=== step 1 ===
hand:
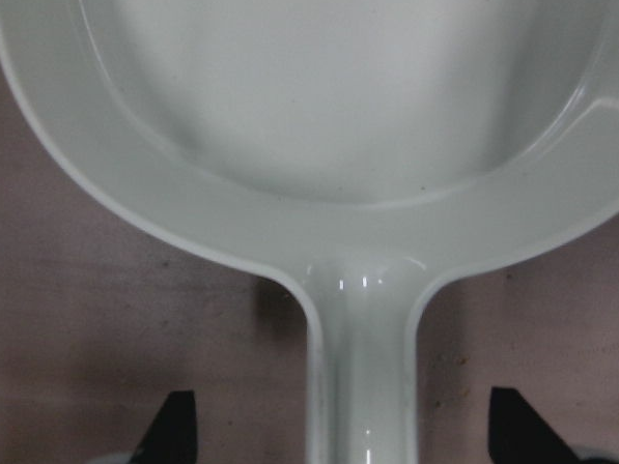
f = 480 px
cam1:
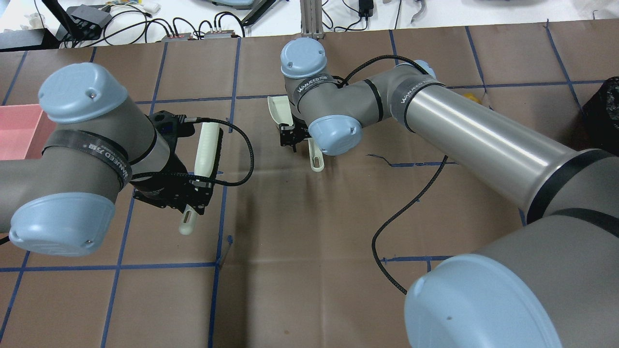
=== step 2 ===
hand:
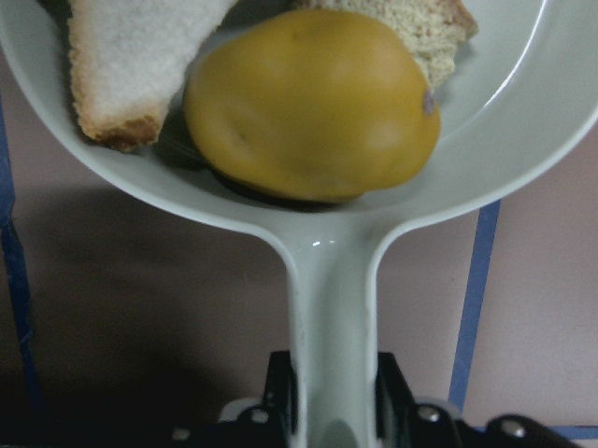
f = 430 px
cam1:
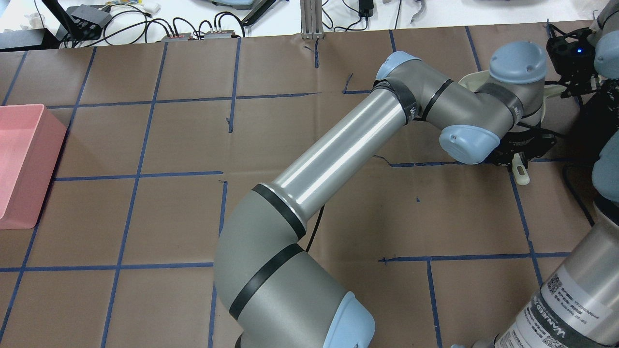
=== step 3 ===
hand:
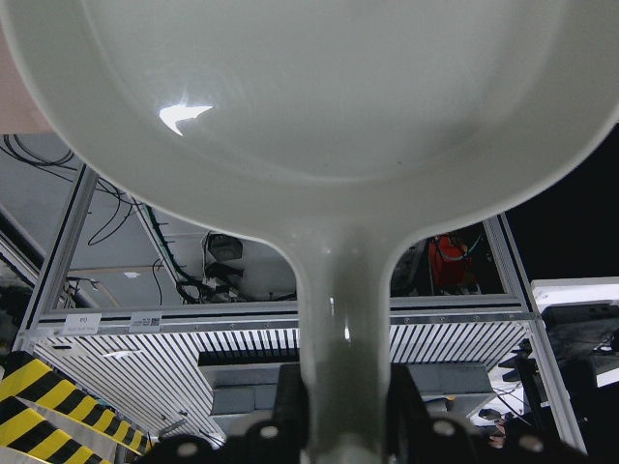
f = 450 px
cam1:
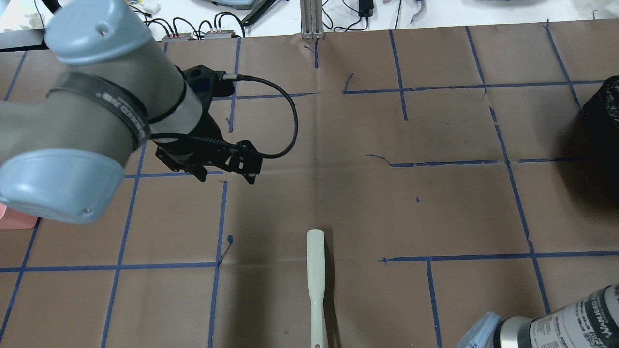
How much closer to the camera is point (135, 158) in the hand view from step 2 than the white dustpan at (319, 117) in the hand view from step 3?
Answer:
2.3 inches
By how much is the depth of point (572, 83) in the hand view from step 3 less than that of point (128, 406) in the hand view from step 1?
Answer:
1.3 inches
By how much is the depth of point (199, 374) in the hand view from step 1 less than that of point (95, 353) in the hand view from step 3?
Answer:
35.0 inches
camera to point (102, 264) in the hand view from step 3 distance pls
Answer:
83.2 inches
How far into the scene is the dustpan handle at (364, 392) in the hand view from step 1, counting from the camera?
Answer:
5.3 inches
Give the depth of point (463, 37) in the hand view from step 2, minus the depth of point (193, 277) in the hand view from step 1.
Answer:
-1.6 inches
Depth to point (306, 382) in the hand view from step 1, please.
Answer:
8.1 inches
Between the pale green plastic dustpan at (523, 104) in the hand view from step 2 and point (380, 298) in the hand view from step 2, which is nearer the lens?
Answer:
the pale green plastic dustpan at (523, 104) in the hand view from step 2
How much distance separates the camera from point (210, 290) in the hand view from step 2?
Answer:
8.9 inches
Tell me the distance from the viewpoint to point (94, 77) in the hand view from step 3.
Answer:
6.7 inches
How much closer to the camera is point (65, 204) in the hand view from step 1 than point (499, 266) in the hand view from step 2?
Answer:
1.5 inches
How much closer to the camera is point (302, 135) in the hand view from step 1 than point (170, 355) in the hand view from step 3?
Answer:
36.9 inches
